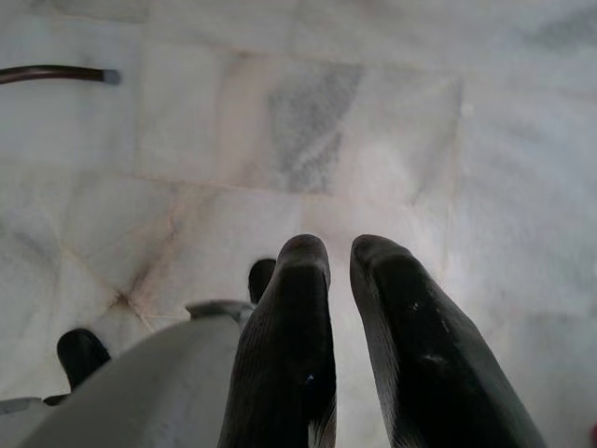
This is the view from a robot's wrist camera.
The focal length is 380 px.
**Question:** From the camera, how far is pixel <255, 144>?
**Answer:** about 27.0 inches

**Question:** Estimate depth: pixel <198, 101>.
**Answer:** about 27.5 inches

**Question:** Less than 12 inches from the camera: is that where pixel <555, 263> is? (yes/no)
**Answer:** no

